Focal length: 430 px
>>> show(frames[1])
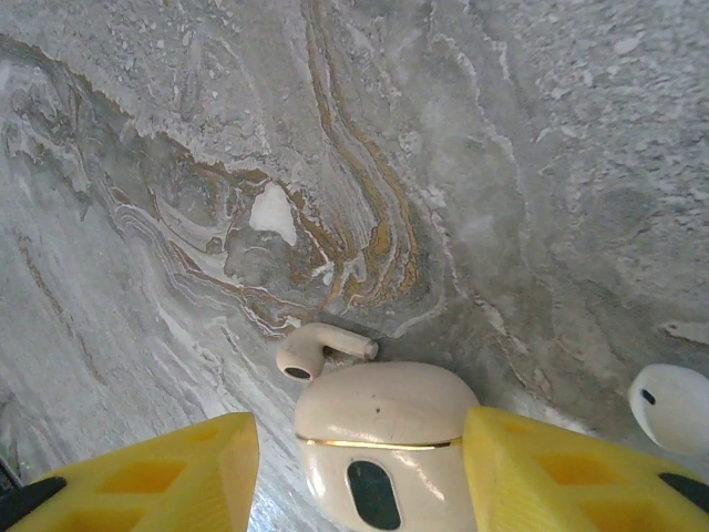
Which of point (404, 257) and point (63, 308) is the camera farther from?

point (63, 308)

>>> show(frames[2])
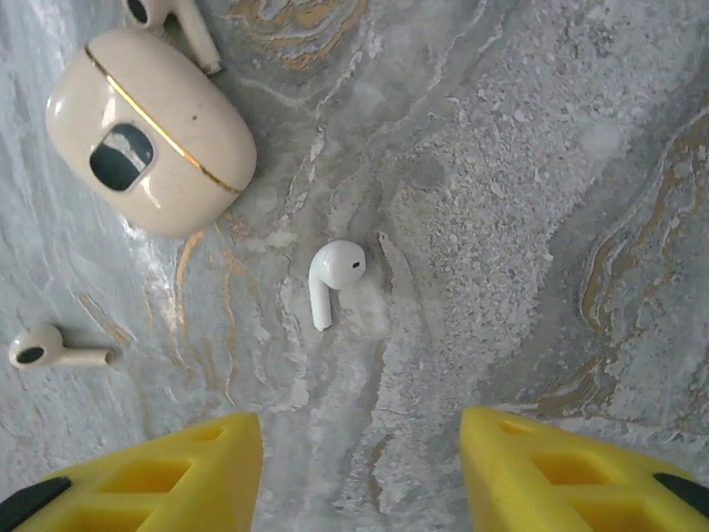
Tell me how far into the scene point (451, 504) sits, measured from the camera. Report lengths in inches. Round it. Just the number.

7

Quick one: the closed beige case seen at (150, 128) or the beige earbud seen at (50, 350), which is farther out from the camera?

beige earbud

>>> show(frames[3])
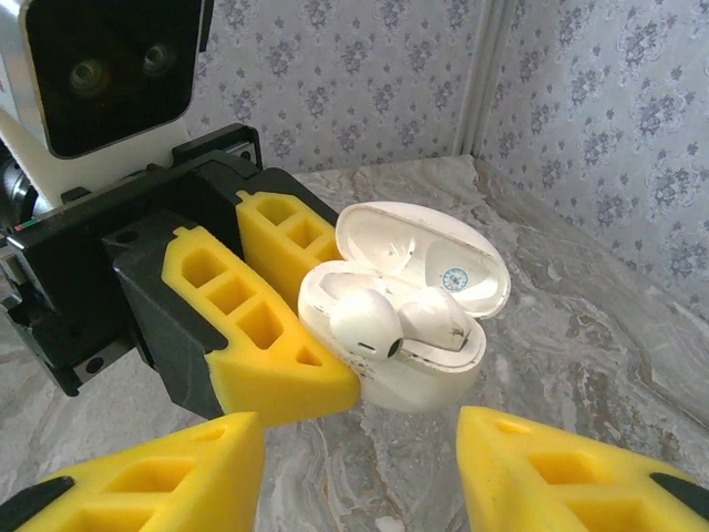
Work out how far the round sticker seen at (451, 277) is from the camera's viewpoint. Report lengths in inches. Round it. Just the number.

4

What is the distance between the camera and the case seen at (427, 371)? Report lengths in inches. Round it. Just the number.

4

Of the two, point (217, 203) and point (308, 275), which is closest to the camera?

point (308, 275)

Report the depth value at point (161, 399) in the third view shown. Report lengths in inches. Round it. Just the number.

14

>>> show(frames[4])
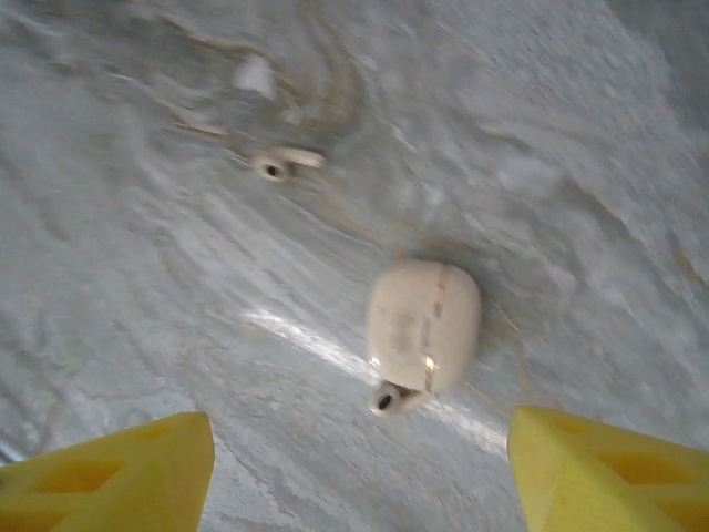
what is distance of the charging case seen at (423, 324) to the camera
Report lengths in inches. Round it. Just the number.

7

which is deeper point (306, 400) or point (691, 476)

point (306, 400)

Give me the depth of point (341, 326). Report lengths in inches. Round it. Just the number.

8

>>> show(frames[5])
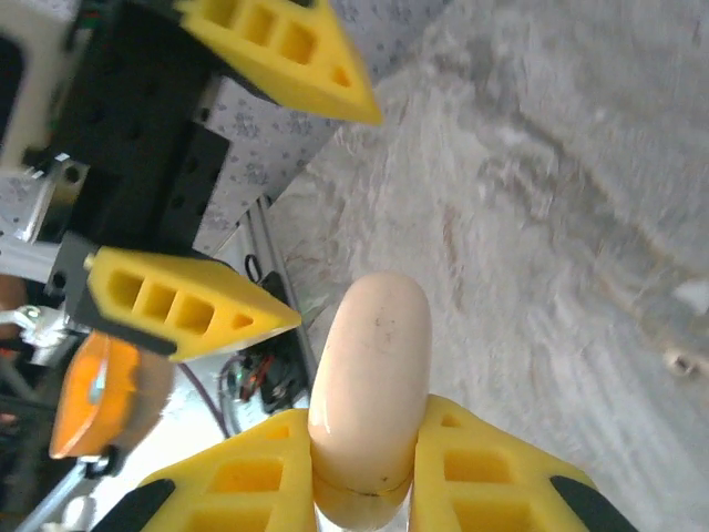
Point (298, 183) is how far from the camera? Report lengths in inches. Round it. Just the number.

27

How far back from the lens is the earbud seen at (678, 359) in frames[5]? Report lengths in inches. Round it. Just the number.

10

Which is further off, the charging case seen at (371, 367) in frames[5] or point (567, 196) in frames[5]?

point (567, 196) in frames[5]

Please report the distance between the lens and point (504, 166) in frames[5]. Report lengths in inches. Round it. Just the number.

16

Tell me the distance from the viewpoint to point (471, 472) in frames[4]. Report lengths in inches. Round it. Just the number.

8

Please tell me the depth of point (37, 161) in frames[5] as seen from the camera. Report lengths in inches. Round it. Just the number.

5

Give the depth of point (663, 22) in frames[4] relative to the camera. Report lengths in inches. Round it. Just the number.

6

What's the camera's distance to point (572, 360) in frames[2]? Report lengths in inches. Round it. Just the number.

6

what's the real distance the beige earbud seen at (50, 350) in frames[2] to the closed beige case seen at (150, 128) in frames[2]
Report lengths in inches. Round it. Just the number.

3

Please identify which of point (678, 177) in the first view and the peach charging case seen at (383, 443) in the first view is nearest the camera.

point (678, 177) in the first view

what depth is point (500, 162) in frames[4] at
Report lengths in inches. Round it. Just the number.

7

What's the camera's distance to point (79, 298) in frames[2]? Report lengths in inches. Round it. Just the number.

6

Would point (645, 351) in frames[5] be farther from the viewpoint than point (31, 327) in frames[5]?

no

